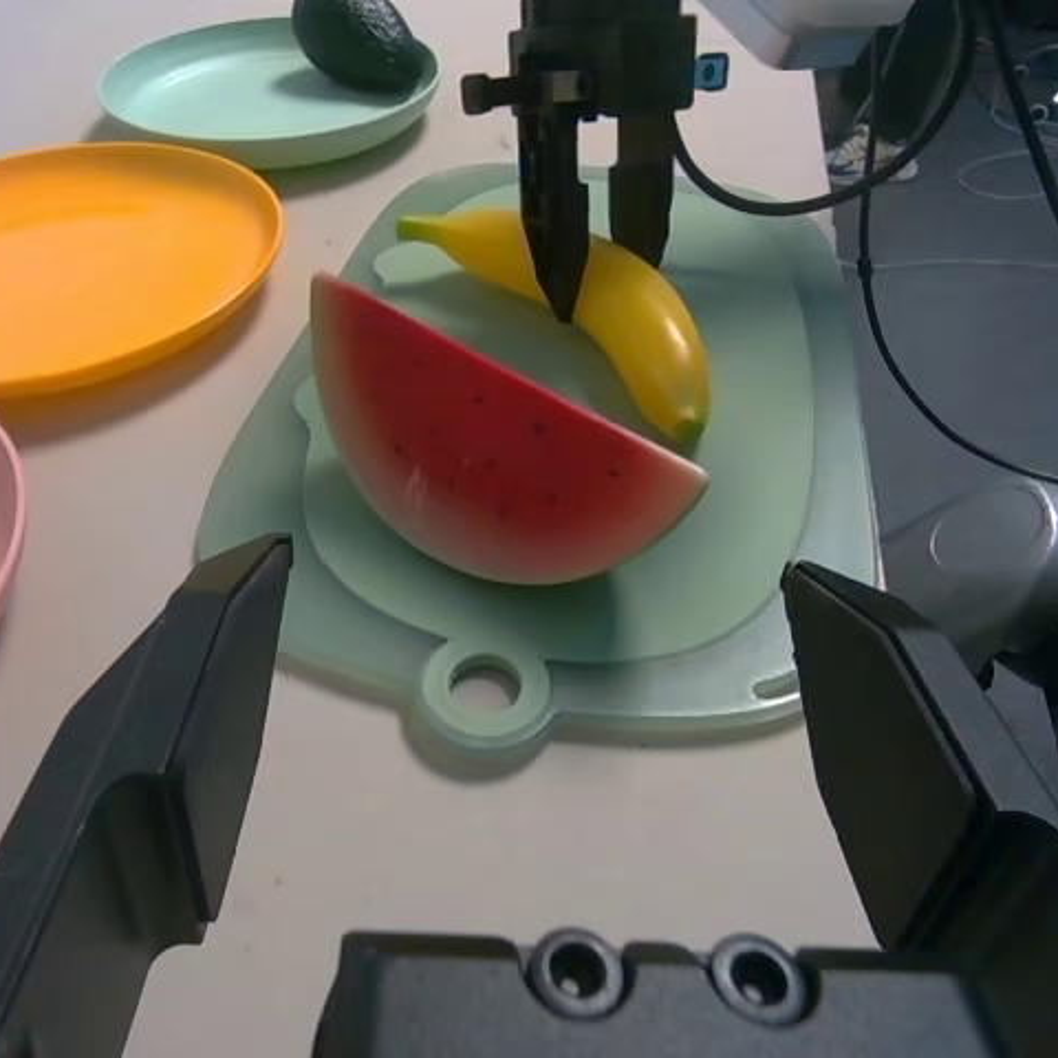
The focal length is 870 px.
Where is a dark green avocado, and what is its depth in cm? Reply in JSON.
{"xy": [360, 42], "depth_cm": 49.2}
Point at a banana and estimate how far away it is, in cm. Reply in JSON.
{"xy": [633, 314], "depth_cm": 30.6}
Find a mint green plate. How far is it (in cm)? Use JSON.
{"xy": [232, 87], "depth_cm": 52.6}
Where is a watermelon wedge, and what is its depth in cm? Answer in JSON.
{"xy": [516, 486], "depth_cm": 22.0}
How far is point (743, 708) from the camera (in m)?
0.225
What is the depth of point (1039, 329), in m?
1.740
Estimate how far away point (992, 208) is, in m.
2.086
